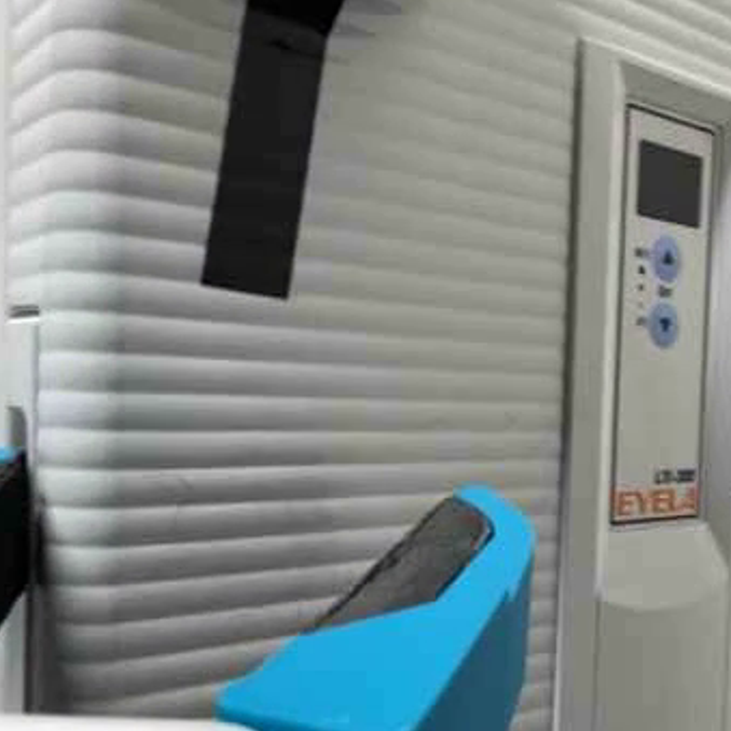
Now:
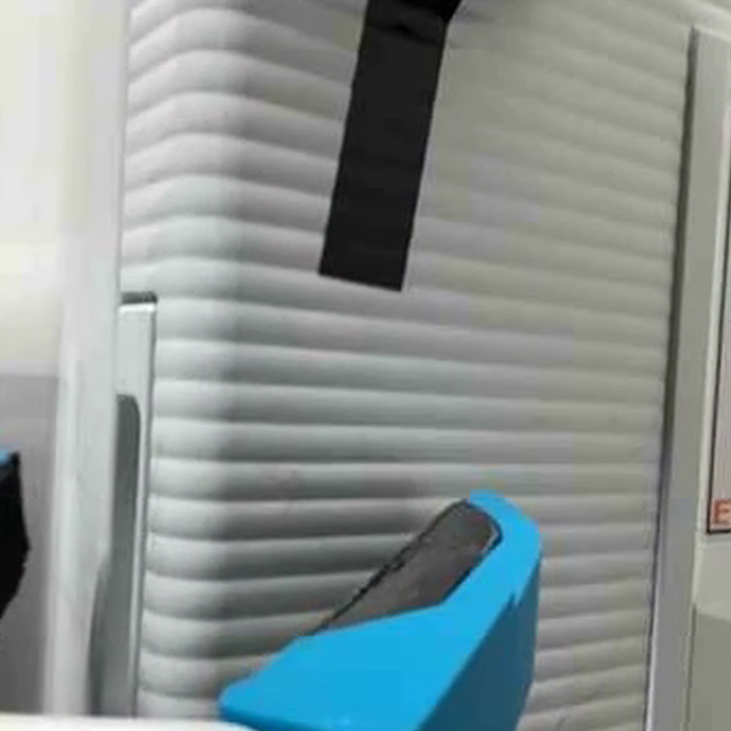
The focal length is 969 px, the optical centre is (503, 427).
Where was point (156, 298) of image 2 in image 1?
[39, 311]
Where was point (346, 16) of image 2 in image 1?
[222, 32]
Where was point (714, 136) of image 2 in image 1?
[604, 142]
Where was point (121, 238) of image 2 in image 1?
[8, 252]
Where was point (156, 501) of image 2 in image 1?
[43, 510]
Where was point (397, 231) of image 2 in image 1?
[281, 241]
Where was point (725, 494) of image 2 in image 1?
[628, 487]
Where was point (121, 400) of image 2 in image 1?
[12, 411]
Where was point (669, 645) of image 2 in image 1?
[573, 635]
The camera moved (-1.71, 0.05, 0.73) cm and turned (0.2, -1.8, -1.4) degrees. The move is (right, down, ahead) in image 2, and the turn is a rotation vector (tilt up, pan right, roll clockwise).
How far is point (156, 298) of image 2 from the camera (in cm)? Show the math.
Match in image 1: (39, 311)
Lens distortion: small
Corrected for the turn = (39, 311) rotated by (-0.2, 1.8, 1.4) degrees = (79, 305)
Parallax in x = 79 - 156 = -77 px
Pixels from centre = 79 - 503 = -424 px
Depth = (focal length * move right - pixels from centre * move ahead) / parallax = (969 * (-1.71) - (-424) * 0.73) / (-77) = (-1656.99 - (-309.52)) / (-77) = -1347.47 / (-77) = 17.5 cm
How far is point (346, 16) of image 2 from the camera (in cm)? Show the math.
Match in image 1: (222, 32)
Lens distortion: small
Corrected for the turn = (222, 32) rotated by (-0.2, 1.8, 1.4) degrees = (265, 33)
Parallax in x = 265 - 346 = -81 px
Pixels from centre = 265 - 503 = -238 px
Depth = (focal length * move right - pixels from centre * move ahead) / parallax = (969 * (-1.71) - (-238) * 0.73) / (-81) = (-1656.99 - (-173.74)) / (-81) = -1483.25 / (-81) = 18.3 cm
